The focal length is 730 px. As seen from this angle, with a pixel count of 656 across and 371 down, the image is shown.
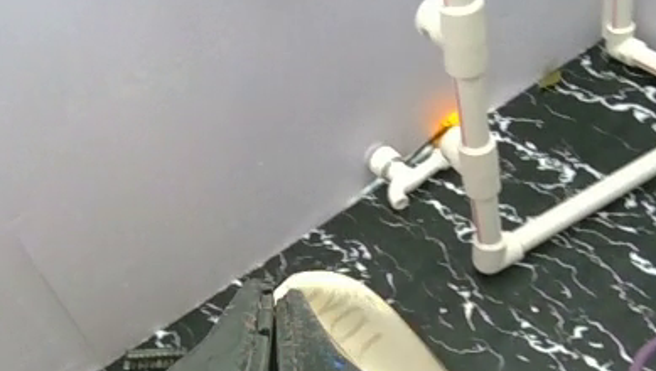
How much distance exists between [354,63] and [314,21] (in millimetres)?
81

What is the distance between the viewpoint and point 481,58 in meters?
0.594

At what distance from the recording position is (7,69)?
592 millimetres

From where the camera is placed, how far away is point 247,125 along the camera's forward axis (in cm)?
76.5

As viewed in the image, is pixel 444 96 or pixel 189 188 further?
pixel 444 96

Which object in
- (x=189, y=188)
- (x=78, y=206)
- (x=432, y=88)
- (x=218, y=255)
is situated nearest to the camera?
(x=78, y=206)

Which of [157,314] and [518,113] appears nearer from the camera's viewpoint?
[157,314]

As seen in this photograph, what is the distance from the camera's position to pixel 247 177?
796 mm

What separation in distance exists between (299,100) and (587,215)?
1.108ft

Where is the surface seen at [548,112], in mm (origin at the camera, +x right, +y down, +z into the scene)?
(282, -93, 958)

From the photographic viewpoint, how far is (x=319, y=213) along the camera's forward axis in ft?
2.916

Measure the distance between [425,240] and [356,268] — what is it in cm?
8.6

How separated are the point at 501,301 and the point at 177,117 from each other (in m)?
0.378

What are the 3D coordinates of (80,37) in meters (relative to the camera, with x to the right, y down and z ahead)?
(-0.212, -0.126, 0.617)

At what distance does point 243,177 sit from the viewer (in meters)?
0.792

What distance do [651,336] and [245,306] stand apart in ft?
2.182

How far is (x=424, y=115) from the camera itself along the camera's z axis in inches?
36.23

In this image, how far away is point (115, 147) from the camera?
68.5 cm

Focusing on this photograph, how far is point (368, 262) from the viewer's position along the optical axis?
83.1cm

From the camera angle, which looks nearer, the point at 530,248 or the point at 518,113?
the point at 530,248

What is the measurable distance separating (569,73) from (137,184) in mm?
609

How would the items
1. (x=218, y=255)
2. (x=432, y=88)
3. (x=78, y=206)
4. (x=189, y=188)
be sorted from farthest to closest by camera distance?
1. (x=432, y=88)
2. (x=218, y=255)
3. (x=189, y=188)
4. (x=78, y=206)

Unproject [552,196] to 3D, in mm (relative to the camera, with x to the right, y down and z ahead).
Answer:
(256, 13, 852)
